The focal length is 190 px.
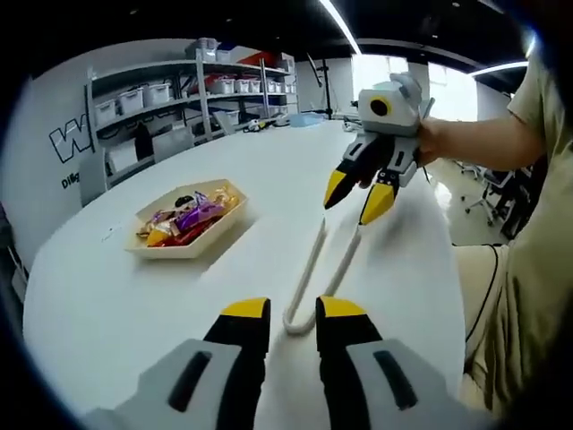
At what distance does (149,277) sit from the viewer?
177 mm

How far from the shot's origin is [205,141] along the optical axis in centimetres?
214.4

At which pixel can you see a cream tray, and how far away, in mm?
(183, 249), 176 mm

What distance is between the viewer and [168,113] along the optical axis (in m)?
1.941

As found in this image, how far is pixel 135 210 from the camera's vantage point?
34.5 cm

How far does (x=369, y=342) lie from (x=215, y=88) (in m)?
3.148

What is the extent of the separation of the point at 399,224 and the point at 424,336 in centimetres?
15.9

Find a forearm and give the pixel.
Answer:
(474, 143)

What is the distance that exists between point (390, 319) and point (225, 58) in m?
3.245

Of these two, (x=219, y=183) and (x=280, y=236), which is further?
(x=219, y=183)

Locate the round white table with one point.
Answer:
(134, 305)

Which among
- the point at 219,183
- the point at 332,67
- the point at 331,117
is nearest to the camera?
the point at 219,183

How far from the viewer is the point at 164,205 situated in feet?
0.977

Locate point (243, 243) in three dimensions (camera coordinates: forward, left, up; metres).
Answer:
(0.225, 0.058, -0.035)

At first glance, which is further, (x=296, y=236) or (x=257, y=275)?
(x=296, y=236)

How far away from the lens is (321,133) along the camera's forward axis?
2.924ft

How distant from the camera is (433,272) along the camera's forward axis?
0.151 m

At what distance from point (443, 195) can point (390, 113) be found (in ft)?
7.789

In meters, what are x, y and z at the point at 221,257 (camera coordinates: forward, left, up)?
(0.206, 0.080, -0.049)

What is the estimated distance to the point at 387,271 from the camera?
16.7 cm
